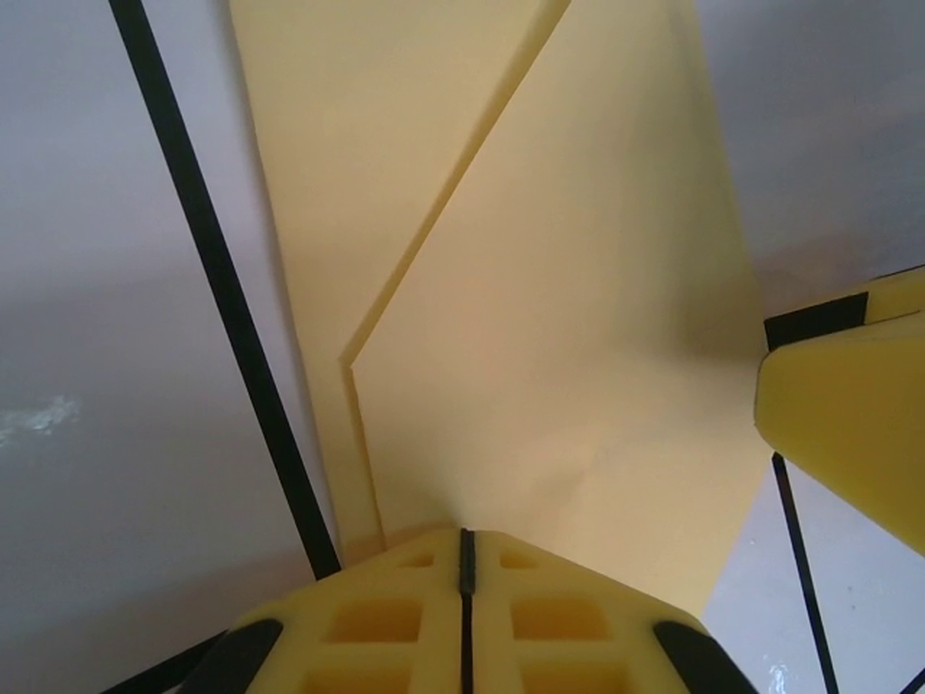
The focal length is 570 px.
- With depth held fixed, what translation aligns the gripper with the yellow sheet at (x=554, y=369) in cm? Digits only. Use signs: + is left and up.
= (-1.6, 2.3)
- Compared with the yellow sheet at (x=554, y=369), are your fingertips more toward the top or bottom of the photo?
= bottom
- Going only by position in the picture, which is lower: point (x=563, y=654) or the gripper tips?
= point (x=563, y=654)
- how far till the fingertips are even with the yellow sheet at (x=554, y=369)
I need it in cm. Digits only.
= 2.3
